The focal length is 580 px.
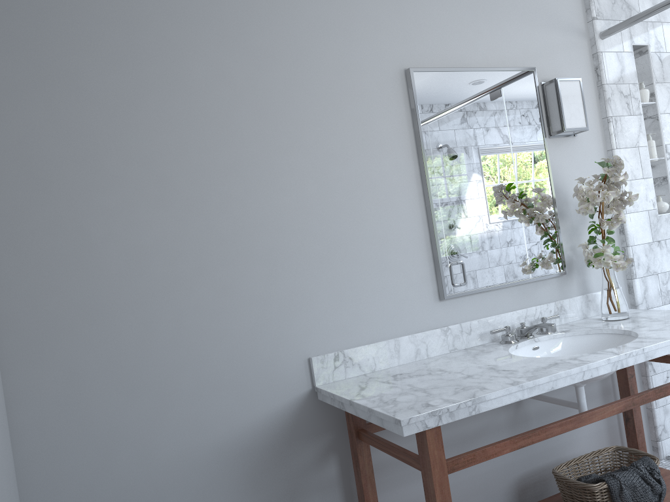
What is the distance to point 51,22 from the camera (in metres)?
1.89

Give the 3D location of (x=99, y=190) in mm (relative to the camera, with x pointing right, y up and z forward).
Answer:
(-779, 200, 1916)

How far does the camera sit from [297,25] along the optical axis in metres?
2.25

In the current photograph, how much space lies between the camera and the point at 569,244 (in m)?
2.75

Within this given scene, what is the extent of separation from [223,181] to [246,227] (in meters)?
0.19

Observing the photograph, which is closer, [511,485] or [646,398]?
[646,398]

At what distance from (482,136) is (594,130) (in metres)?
0.72

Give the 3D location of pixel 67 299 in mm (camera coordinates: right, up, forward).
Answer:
(-856, -156, 1857)

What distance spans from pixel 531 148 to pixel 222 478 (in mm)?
1916

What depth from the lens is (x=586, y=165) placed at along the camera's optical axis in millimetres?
2828

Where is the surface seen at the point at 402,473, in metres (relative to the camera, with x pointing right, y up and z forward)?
(0.27, -0.89, 2.31)

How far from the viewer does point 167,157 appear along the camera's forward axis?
2.01 m

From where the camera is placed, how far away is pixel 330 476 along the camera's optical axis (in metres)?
2.18

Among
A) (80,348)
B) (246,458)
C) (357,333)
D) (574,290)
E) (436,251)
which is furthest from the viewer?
(574,290)

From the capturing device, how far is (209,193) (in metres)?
2.07

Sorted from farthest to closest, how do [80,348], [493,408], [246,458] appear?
[246,458]
[80,348]
[493,408]

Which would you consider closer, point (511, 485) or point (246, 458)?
point (246, 458)

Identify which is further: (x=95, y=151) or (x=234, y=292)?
(x=234, y=292)

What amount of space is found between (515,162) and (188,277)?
1.53 m

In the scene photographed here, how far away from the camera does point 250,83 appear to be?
215 centimetres

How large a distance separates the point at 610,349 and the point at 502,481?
83 centimetres

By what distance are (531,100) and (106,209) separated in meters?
1.91

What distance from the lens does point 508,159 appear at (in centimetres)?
260
